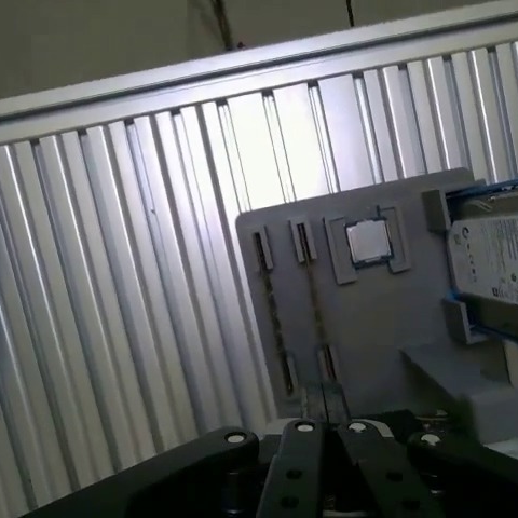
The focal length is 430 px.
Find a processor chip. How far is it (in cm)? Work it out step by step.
Pixel: (367, 241)
Edges: (364, 220), (373, 262)
Size in the image = √((373 − 364)² + (262 − 220)²) = 43 px
Actual size ≈ 3.6 cm
Distance = focal length × actual size / size in the image = 430 × 3.6 / 43 = 36.0 cm
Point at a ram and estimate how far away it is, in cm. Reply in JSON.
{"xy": [315, 309], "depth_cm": 36.1}
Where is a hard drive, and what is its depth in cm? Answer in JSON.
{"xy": [512, 276], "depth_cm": 27.3}
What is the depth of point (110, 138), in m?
0.35
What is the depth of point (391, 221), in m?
0.35
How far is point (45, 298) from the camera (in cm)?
35.8
